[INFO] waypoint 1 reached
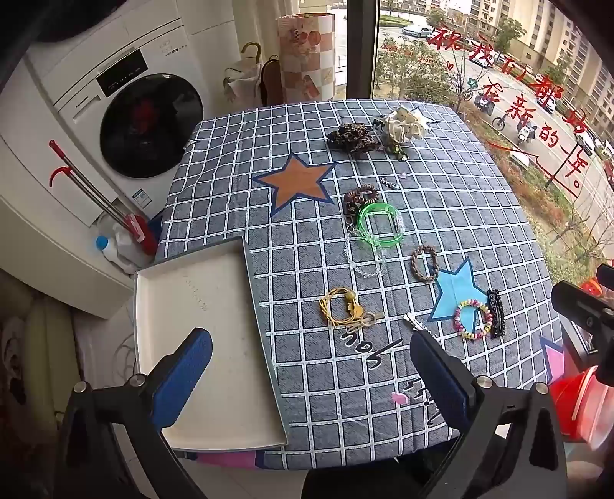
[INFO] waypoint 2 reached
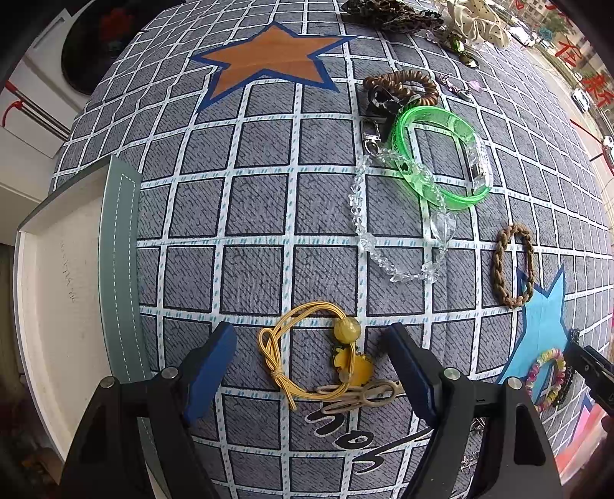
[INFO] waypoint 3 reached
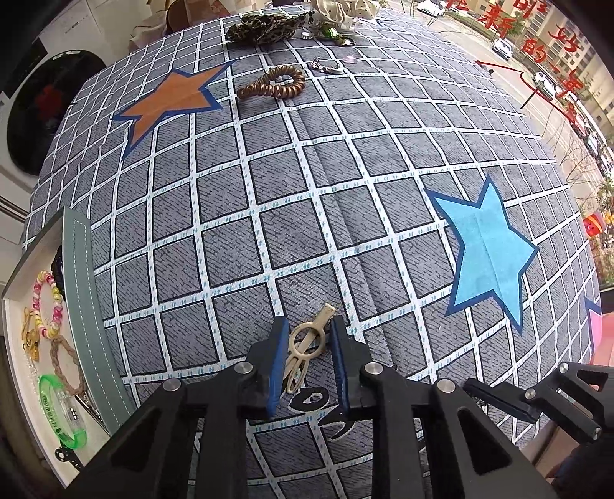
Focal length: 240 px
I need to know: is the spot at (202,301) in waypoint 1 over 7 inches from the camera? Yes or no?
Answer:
Yes
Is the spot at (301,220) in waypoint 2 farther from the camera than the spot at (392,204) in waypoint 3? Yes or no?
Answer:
No
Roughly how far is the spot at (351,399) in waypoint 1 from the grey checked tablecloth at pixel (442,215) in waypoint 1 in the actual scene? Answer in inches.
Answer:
13.3
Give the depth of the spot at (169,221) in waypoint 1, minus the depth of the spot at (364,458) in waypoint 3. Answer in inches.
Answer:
11.3
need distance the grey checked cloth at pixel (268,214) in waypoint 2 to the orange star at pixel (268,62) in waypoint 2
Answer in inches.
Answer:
5.7
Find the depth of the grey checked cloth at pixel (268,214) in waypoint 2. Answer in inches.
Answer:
5.1
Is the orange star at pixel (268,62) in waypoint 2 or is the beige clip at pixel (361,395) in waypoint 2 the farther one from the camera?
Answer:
orange star
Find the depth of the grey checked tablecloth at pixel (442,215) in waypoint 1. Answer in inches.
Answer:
14.7
